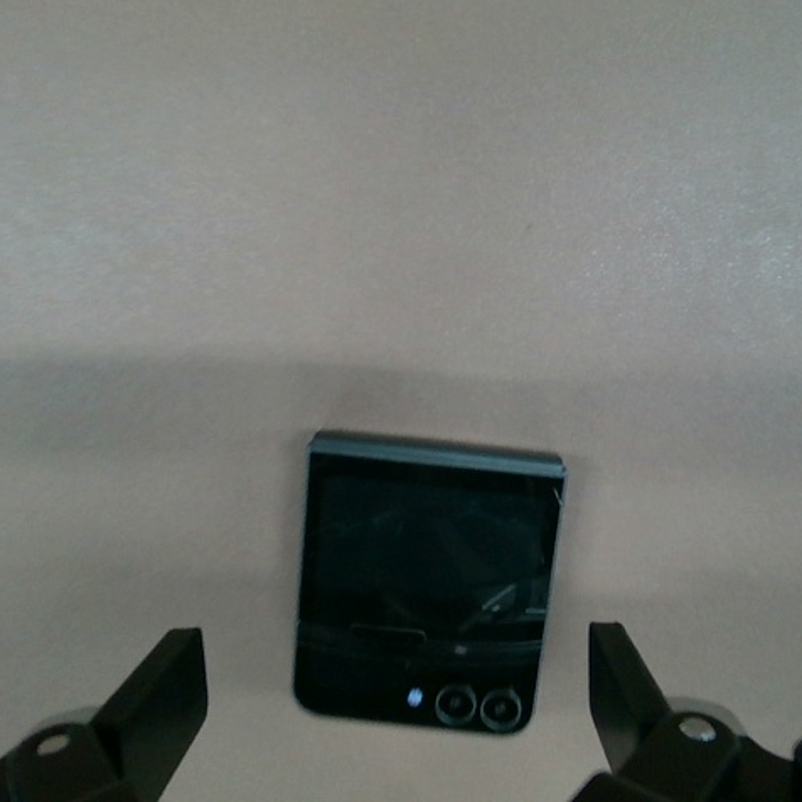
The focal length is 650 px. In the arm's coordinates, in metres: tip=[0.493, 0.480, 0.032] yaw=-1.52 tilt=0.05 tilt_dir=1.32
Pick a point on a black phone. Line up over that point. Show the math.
Black phone: at (428, 575)
Where the gripper would land: (406, 596)
Gap right in the picture ≈ 0.007 m
Gap up in the picture ≈ 0.007 m
Picture right, in the arm's axes = (cos(yaw), sin(yaw)) = (cos(-1.52), sin(-1.52)) = (0.051, -0.999)
Picture up, in the arm's axes = (-sin(yaw), cos(yaw)) = (0.999, 0.051)
Move = gap right * picture right + gap up * picture up = 0.007 * (0.051, -0.999) + 0.007 * (0.999, 0.051) = (0.007, -0.007) m
Goal = tip + move = (0.493, 0.480) + (0.007, -0.007) = (0.500, 0.473) m
Distance to move = sqrt(0.007^2 + (-0.007)^2) = 0.010 m
Lined up before moving (within 0.02 m)? 0.010 < 0.02, so yes
